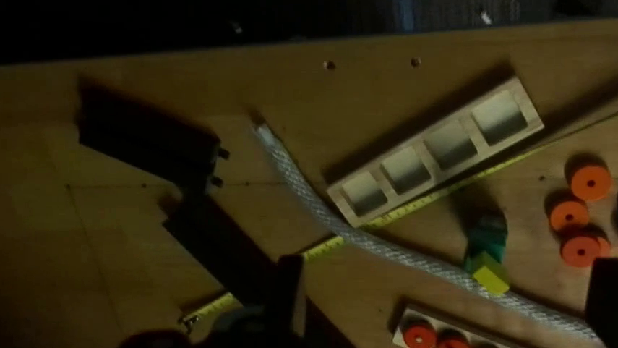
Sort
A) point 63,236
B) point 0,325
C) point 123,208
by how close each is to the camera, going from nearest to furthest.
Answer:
point 123,208, point 63,236, point 0,325

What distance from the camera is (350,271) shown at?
0.60 m

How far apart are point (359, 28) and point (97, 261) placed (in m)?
0.94

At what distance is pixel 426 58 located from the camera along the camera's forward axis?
1.602 feet

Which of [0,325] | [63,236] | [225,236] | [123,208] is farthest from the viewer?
[0,325]

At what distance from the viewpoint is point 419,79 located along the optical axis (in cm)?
49.7

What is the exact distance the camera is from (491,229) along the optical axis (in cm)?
49.6

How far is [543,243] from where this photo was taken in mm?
521

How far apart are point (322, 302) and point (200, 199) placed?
186 mm

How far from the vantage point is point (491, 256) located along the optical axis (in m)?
0.47

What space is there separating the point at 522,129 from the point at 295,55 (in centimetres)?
22.6

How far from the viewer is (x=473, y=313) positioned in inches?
22.61

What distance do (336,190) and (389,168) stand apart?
6.1 centimetres

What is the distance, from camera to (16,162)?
674mm

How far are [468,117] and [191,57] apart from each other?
0.925 ft

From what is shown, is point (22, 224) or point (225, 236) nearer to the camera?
point (225, 236)

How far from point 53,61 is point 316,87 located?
29.5 cm

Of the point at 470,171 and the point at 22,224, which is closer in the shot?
the point at 470,171

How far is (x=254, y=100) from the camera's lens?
0.55m

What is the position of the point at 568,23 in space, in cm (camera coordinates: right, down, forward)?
(22.1, -12.8, 44.4)

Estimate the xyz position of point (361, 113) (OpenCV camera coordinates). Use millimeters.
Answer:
(52, -60, 525)

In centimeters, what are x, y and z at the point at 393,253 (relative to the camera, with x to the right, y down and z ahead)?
(9.1, 8.5, 56.0)

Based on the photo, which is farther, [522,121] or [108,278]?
[108,278]
